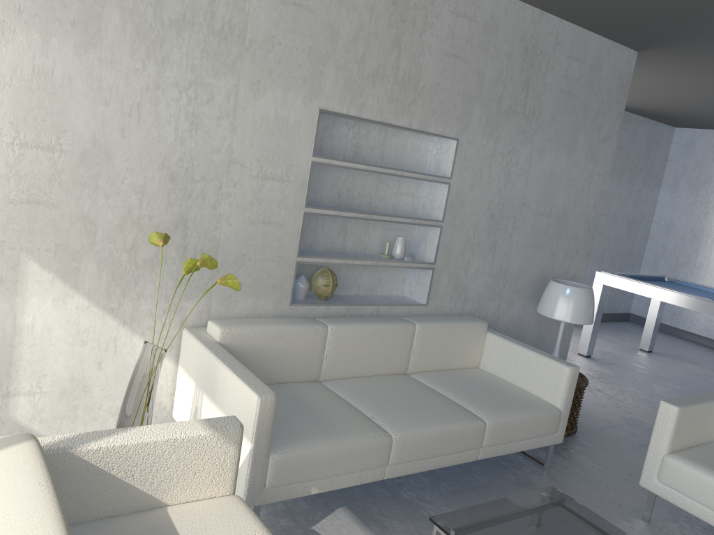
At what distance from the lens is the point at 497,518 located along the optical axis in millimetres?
2408

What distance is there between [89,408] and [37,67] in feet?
4.63

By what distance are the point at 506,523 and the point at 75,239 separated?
6.69 feet

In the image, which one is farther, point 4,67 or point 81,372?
point 81,372

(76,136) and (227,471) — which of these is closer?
(227,471)

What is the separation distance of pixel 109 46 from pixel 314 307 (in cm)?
154

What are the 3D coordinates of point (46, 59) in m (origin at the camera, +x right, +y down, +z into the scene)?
(-1.15, -0.77, 2.29)

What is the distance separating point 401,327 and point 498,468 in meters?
0.90

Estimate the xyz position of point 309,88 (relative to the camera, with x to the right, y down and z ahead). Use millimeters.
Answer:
(-226, -845, 2921)

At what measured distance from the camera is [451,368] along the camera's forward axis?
11.7ft

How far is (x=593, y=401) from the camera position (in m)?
4.60

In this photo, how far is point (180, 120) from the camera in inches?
103

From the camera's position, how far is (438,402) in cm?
300

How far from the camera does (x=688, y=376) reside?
5.78 metres

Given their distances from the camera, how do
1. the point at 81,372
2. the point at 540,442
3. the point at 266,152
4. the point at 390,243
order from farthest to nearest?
the point at 390,243 → the point at 540,442 → the point at 266,152 → the point at 81,372

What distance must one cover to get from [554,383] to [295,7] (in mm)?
2286

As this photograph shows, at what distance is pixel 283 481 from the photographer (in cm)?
230

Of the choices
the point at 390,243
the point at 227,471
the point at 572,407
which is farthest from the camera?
the point at 572,407

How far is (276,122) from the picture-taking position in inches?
113

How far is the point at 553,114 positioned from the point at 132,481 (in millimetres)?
3267

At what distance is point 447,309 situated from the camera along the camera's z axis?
149 inches

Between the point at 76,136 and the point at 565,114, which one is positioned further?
the point at 565,114

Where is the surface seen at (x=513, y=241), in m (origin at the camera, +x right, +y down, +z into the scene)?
(1.01, -0.17, 3.98)
